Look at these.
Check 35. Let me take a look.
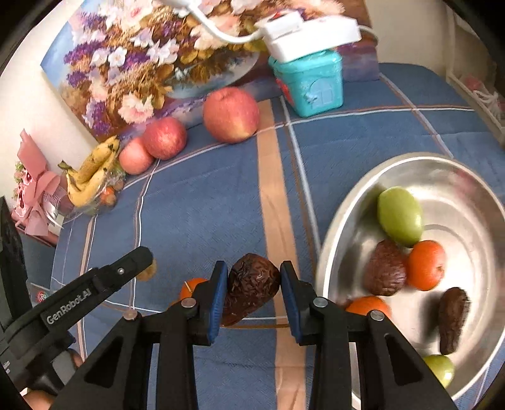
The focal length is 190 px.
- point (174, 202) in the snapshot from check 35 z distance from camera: 23.8 cm.
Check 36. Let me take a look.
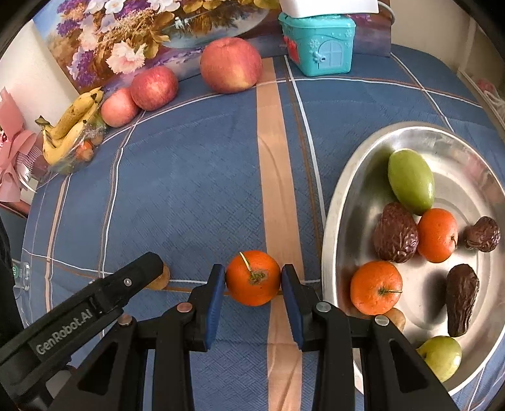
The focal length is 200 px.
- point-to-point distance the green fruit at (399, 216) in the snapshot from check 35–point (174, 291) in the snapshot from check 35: 22.3 cm.
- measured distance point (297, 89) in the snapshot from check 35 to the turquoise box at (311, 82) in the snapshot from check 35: 1.9 cm.
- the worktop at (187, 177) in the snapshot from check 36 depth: 17.9 cm.
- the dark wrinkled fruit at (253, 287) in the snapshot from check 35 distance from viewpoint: 10.4 cm.
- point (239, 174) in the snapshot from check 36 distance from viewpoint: 16.5 cm.
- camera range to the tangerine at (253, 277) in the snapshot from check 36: 10.5 cm.
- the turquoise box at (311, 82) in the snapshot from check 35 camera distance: 17.5 cm.
